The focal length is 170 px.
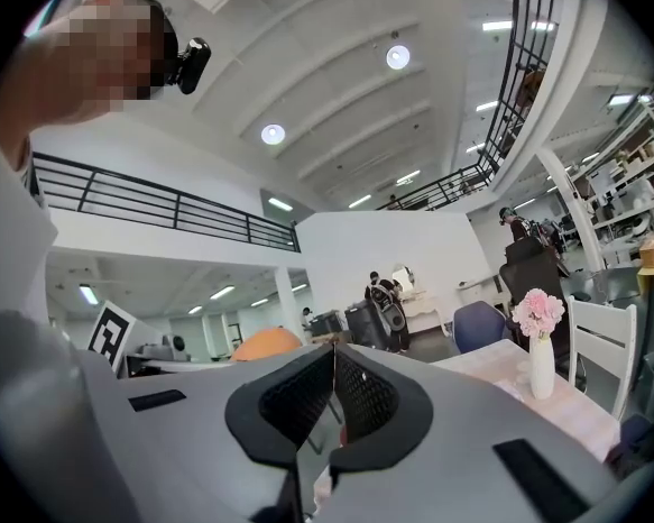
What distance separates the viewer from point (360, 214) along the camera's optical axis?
3.595 meters

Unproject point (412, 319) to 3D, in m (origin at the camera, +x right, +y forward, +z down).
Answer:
(1.573, 2.840, 1.074)

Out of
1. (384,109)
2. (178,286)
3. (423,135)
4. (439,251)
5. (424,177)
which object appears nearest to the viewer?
(439,251)

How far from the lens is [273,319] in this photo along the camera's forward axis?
6915 mm

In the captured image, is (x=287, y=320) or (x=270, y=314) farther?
(x=270, y=314)

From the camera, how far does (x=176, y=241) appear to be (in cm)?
191.2

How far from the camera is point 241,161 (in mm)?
3769

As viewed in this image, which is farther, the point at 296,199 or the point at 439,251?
the point at 296,199

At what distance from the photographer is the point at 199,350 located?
17.130 ft

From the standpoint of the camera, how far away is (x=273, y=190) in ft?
14.792

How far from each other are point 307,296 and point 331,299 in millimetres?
2821

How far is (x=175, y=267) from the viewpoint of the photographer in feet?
8.248

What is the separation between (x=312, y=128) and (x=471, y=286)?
5.361 metres

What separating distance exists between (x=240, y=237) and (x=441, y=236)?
3890 mm

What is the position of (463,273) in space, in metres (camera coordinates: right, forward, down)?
(2.457, 2.535, 0.213)

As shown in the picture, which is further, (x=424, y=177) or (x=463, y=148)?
(x=424, y=177)

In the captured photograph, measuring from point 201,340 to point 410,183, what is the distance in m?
11.109

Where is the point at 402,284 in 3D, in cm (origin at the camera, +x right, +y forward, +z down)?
(145.0, 308.3, 44.6)

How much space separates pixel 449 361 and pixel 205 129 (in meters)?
5.578

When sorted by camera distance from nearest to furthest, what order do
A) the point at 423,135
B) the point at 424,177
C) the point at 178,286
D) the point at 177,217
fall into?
the point at 177,217 → the point at 178,286 → the point at 423,135 → the point at 424,177

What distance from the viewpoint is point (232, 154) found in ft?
11.675

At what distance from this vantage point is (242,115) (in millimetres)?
3189

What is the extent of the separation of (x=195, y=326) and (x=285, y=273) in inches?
205.49
